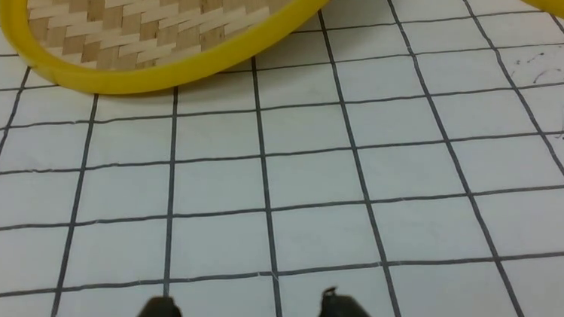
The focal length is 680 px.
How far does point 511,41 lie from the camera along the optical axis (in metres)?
0.432

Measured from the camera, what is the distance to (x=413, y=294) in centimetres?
29.2

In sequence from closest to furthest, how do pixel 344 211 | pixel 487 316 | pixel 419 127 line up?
pixel 487 316 → pixel 344 211 → pixel 419 127

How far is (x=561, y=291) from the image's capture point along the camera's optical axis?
0.960ft

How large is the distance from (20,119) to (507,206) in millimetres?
269

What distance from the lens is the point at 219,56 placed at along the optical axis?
0.380 metres

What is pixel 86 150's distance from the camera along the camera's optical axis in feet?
1.207

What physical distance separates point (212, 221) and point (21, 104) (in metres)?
0.157

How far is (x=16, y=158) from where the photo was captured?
0.364 m

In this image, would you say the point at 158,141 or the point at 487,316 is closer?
the point at 487,316

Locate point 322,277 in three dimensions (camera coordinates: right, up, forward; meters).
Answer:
(0.018, -0.052, 0.300)

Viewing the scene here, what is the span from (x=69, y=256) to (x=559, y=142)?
0.252 m

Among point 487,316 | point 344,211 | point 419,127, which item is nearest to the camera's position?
point 487,316

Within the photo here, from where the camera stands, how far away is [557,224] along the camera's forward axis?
320mm

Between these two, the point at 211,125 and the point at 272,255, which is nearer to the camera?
the point at 272,255

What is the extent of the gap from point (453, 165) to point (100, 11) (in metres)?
0.257

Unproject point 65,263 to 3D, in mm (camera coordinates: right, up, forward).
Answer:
(-100, -49, 308)

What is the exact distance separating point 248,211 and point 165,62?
0.121 m

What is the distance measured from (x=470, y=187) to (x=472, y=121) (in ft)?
0.169

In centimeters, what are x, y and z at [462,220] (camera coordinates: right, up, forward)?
(8.4, -2.9, 32.3)

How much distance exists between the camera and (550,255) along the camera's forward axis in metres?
0.307

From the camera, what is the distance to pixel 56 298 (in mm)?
294
